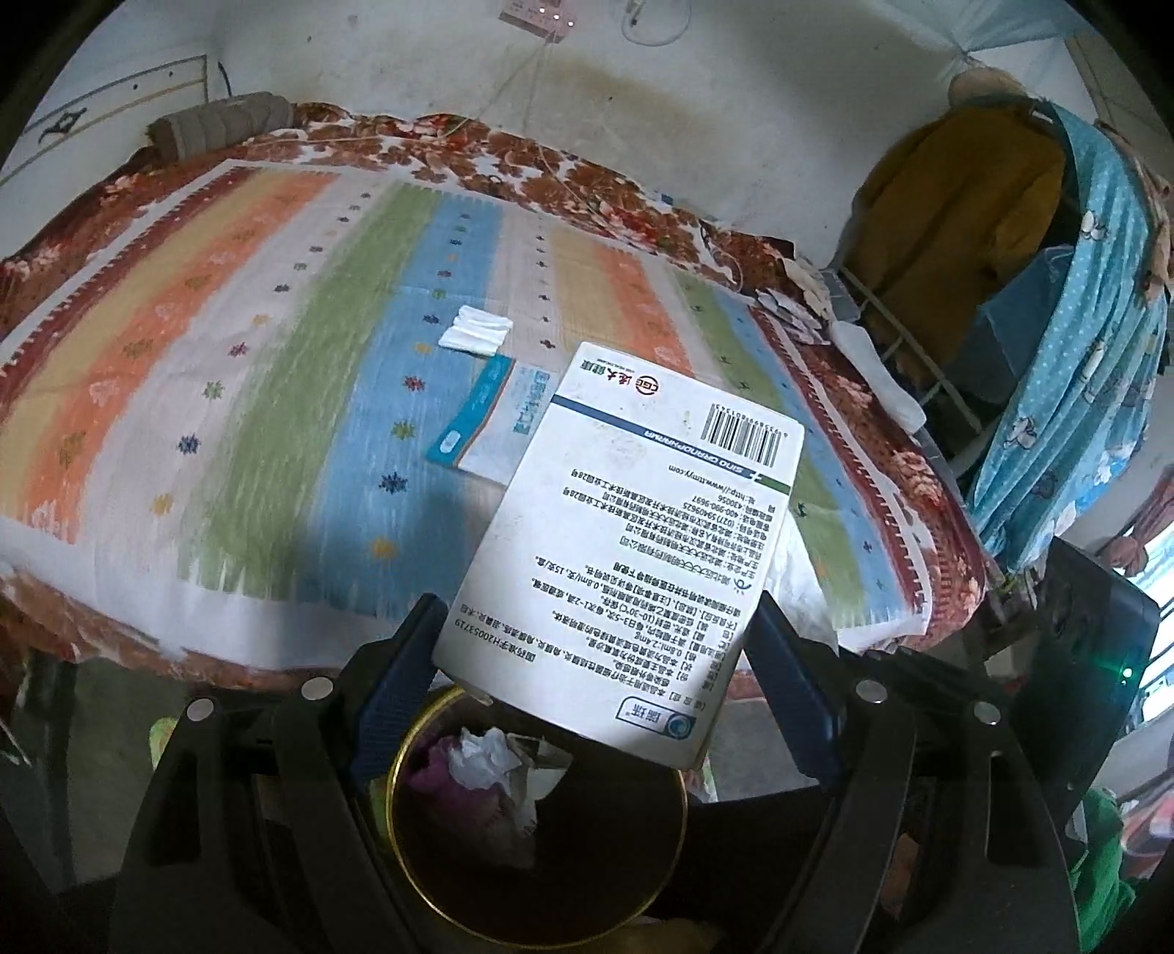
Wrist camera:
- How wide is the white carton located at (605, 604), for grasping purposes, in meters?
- Somewhere near 0.07 m.
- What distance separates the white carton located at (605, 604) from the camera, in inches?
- Approximately 4 in.
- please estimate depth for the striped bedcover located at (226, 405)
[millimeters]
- Roughly 283 mm from the viewpoint.
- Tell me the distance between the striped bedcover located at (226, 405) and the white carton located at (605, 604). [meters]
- Looks like 0.37 m.
